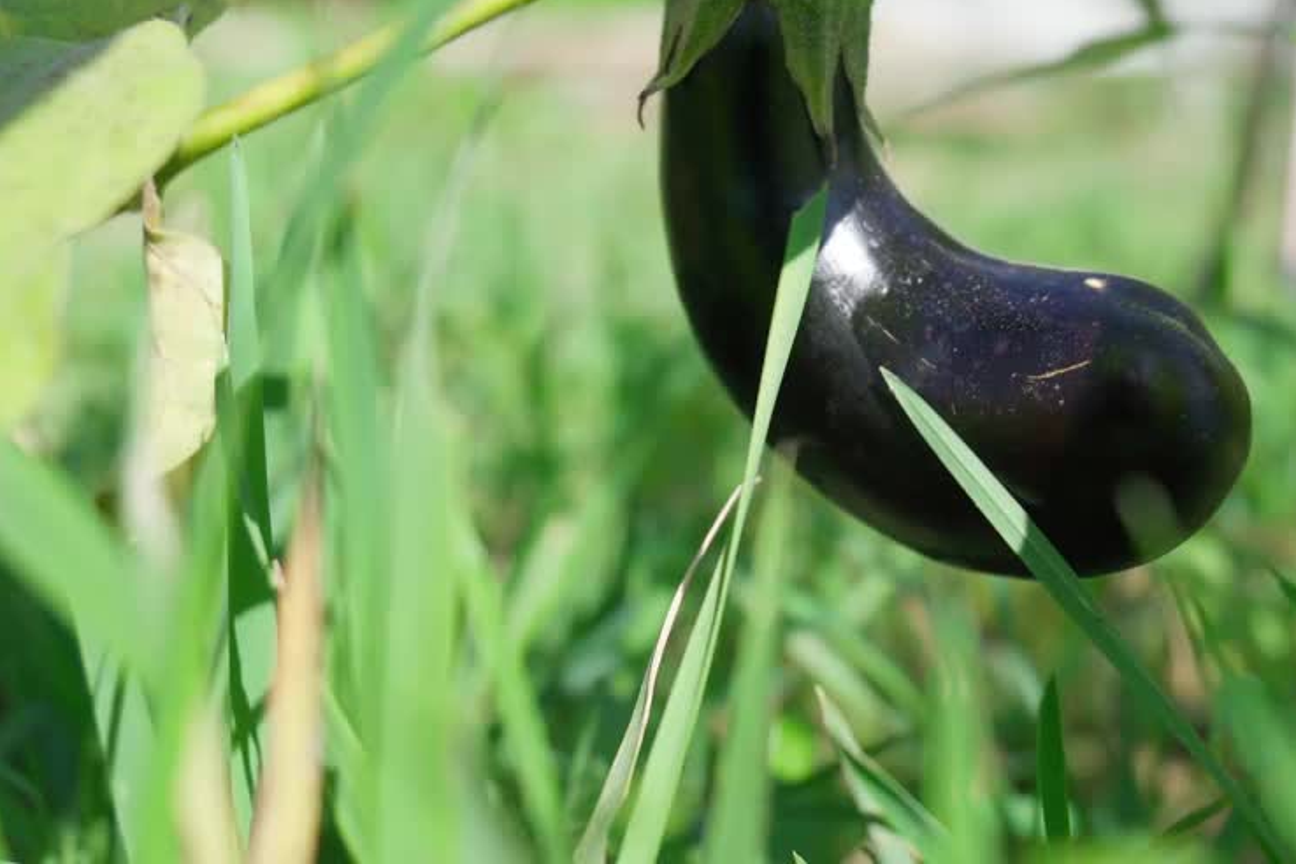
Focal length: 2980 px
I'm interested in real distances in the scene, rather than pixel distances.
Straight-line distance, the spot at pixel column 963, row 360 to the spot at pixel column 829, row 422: 0.03 metres.
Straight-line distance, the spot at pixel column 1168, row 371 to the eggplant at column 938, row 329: 0.04 metres.
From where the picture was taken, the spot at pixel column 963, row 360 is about 0.57 metres away.
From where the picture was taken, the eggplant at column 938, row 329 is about 0.57 metres away.
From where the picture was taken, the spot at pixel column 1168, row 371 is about 0.56 metres away.
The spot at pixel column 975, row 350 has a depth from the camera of 0.57 metres.
